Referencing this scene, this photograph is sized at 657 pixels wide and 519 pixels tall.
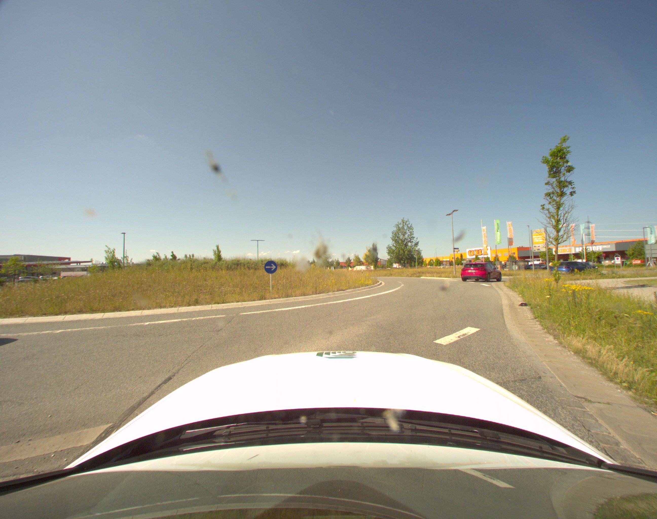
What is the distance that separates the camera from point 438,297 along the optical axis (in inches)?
385

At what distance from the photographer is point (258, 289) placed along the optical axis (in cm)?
1177

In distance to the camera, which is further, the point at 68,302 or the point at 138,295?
the point at 138,295

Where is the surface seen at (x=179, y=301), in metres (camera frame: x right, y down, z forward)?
(-5.75, 1.60, 9.18)

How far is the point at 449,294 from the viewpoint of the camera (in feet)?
35.1

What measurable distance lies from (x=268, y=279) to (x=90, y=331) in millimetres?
7840

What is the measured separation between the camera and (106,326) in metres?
6.36

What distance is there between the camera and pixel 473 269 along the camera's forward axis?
57.1 feet

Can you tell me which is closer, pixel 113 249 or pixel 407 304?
pixel 407 304

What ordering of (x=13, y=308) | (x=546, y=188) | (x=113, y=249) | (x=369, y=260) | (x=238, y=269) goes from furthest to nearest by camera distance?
(x=369, y=260), (x=113, y=249), (x=238, y=269), (x=546, y=188), (x=13, y=308)

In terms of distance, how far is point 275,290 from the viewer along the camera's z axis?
10.7m

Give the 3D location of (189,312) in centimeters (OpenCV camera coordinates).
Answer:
(-454, 170, 779)

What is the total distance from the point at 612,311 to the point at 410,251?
4557 centimetres

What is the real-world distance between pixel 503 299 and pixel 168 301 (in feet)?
40.9

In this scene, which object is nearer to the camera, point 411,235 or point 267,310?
point 267,310

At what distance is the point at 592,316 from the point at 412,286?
31.0ft

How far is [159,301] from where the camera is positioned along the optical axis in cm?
925

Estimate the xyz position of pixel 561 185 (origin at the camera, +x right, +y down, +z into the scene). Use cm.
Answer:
(936, -293, 1007)

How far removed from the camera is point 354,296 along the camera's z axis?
10553mm

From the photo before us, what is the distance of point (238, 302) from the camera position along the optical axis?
933 cm

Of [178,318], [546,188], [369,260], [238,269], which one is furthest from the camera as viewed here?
[369,260]

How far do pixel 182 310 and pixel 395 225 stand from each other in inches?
1832

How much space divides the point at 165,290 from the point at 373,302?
919cm
